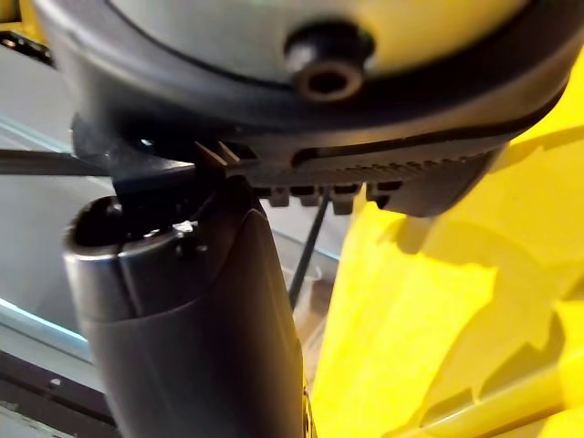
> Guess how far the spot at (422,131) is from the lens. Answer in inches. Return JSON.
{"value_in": 2.5}
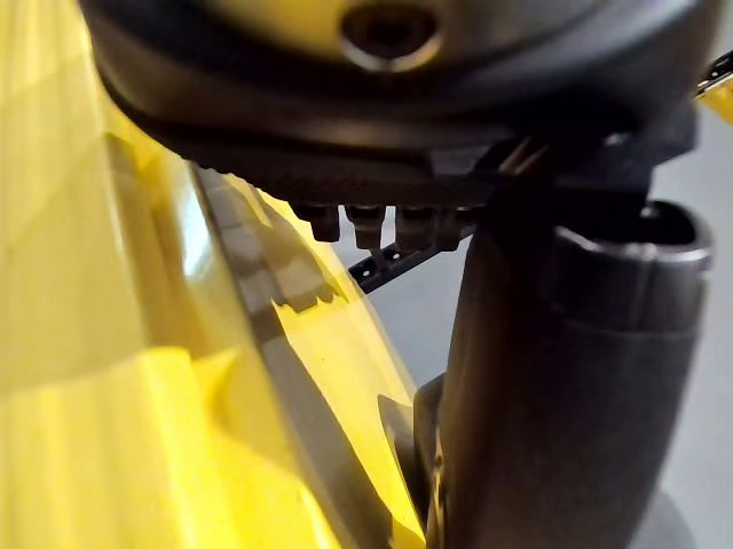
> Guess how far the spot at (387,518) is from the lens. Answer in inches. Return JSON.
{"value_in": 3.4}
